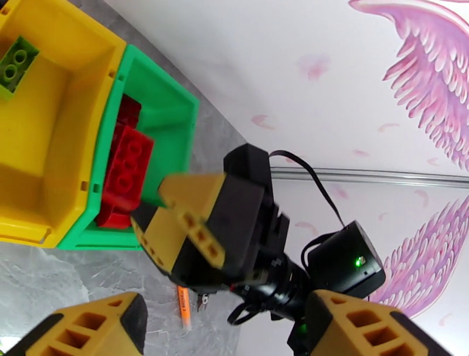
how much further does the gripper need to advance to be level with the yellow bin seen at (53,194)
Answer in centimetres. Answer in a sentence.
The gripper's remaining advance to be level with the yellow bin seen at (53,194) is 8.3 centimetres.
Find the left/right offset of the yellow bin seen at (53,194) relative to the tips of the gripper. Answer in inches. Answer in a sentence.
Seen from the wrist camera, the yellow bin seen at (53,194) is offset from the fingertips by 5.7 inches to the left.
